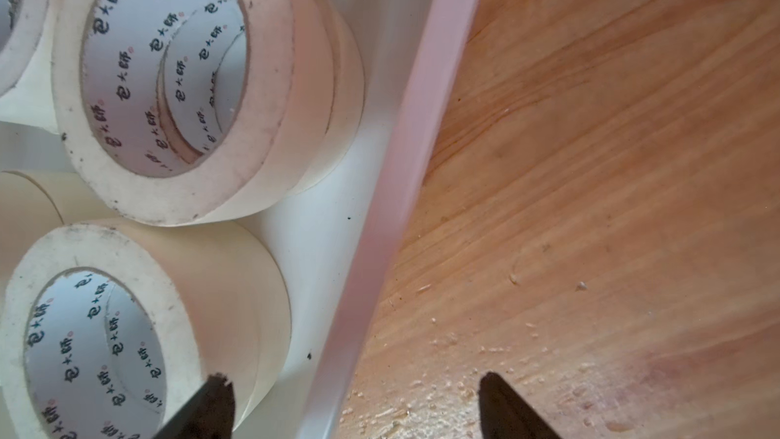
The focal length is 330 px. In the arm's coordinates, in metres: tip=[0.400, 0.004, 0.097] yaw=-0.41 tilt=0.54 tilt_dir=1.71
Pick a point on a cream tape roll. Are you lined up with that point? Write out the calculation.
Cream tape roll: pixel (90, 390)
Where the gripper would land: (402, 310)
Offset right in the image ≈ -0.133 m
Offset up in the image ≈ -0.030 m
Image right, in the arm's axes = (cos(yaw), sin(yaw)) = (cos(-0.41), sin(-0.41)) = (0.917, -0.399)
Image up, in the arm's axes = (-sin(yaw), cos(yaw)) = (0.399, 0.917)
Move = offset right × image right + offset up × image up = -0.133 × (0.917, -0.399) + (-0.030) × (0.399, 0.917) = (-0.134, 0.026) m
Goal = tip + move = (0.400, 0.004) + (-0.134, 0.026) = (0.266, 0.030) m
Length of the move = √((-0.134)² + 0.026²) = 0.136 m
Lined up (within 0.02 m)? 0.136 ≥ 0.02, so no
